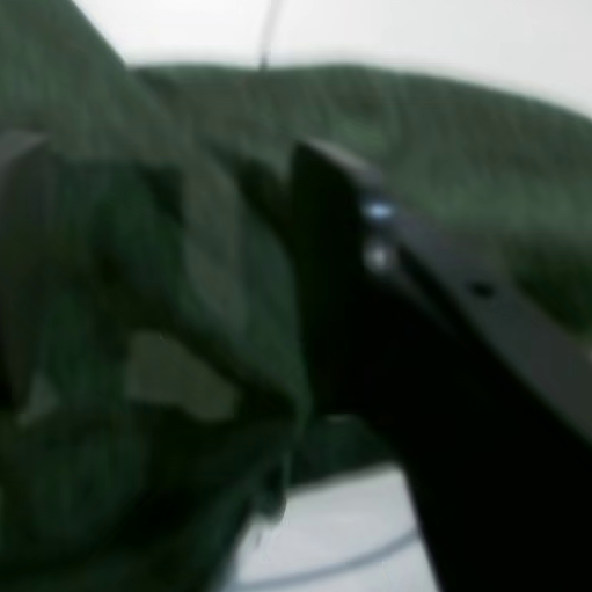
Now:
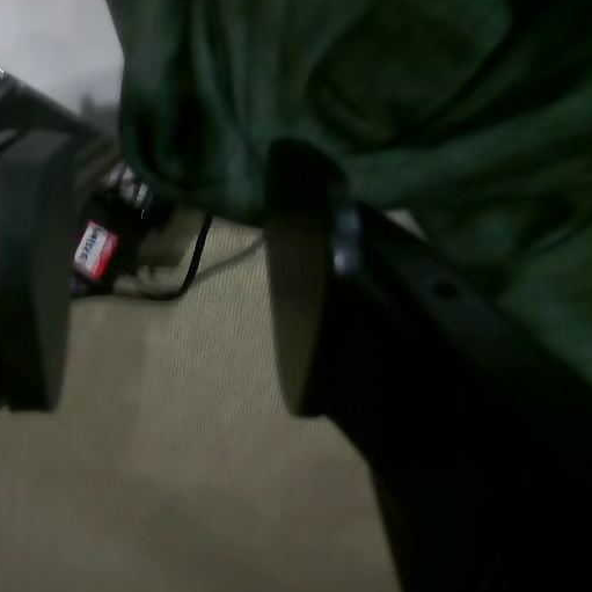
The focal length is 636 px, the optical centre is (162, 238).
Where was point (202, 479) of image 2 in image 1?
out of view
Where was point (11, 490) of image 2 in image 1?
out of view
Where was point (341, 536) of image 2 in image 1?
out of view
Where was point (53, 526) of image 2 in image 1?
out of view
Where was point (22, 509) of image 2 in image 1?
out of view
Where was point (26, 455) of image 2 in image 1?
out of view
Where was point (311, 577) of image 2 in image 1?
out of view
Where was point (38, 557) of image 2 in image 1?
out of view
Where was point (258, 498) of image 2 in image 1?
out of view
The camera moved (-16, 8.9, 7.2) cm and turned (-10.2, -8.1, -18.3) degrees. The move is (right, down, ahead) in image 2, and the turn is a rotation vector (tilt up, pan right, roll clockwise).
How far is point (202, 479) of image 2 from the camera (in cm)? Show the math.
Match in image 1: out of view, so can't triangulate
Depth by eye ≈ 114.6 cm
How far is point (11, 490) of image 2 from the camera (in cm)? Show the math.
Match in image 1: out of view, so can't triangulate
Depth by eye ≈ 125.2 cm
